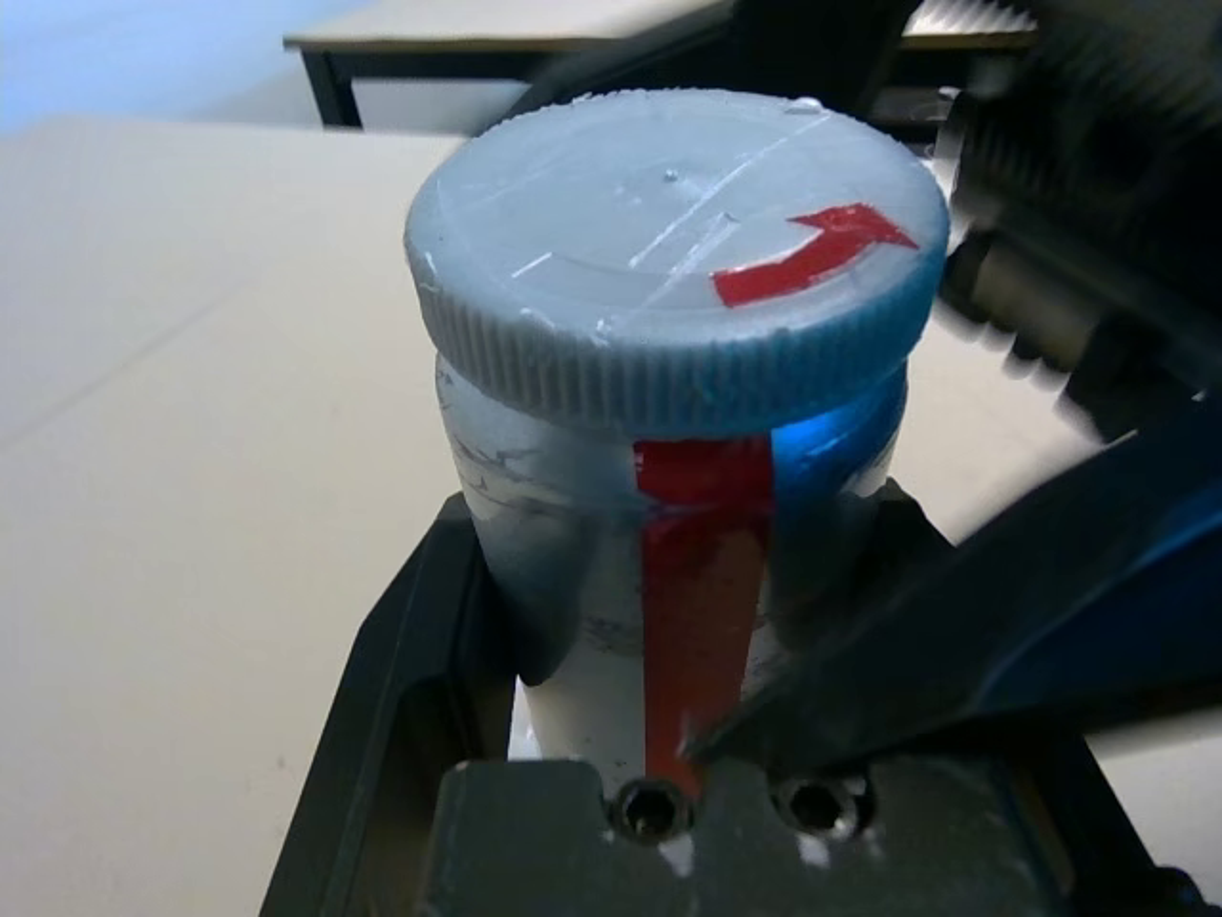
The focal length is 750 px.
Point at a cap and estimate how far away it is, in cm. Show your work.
Pixel: (684, 262)
Endpoints: (411, 263), (942, 263)
Apparent span = 942 − 411 = 531 px
True span ≈ 4.8 cm
Depth = focal length × true span ÷ apparent span = 750 × 4.8 ÷ 531 = 6.8 cm
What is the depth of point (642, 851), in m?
0.057
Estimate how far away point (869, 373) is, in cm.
6.6
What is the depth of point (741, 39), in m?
0.120
